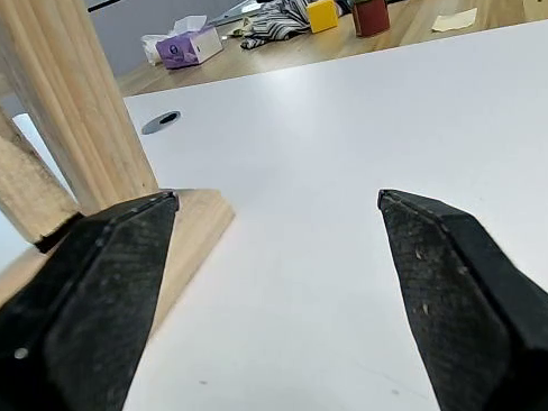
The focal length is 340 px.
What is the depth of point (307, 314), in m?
0.16
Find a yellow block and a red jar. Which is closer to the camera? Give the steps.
Yellow block: pixel (322, 10), depth ≈ 64.1 cm
Red jar: pixel (370, 7), depth ≈ 50.2 cm
Depths: 50.2 < 64.1
Closer to the camera: red jar
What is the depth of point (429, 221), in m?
0.07
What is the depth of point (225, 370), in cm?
15.5
